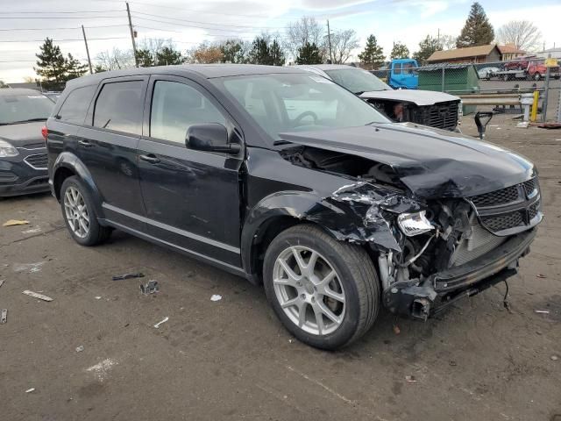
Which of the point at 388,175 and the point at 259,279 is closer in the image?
the point at 388,175

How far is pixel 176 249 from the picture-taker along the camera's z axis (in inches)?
159

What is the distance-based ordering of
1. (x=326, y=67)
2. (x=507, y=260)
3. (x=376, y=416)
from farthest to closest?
(x=326, y=67)
(x=507, y=260)
(x=376, y=416)

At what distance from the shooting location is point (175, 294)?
4023 mm

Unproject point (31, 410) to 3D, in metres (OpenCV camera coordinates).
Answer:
(-1.43, 1.15, 2.66)

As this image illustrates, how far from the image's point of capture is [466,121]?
628 inches

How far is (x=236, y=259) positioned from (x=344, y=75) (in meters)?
7.74

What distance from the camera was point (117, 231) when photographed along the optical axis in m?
5.78

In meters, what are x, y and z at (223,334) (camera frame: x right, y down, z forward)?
(-0.41, 0.90, 3.37)

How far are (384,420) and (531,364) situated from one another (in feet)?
3.61

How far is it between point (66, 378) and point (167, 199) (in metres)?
1.58

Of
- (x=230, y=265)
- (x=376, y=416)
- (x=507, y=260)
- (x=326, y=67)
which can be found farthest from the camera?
(x=326, y=67)

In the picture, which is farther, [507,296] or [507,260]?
[507,296]

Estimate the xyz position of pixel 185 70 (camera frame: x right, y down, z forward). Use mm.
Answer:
(-797, -1171, 3883)

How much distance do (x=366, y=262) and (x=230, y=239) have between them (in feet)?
3.82

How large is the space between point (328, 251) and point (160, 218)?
1863 mm

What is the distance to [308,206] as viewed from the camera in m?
2.89

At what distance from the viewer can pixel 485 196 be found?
2.85 m

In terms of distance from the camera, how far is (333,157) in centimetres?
311

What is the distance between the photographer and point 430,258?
9.37ft

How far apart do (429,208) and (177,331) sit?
2.00 meters

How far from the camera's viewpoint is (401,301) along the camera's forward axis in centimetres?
268

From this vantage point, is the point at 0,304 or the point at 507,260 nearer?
the point at 507,260
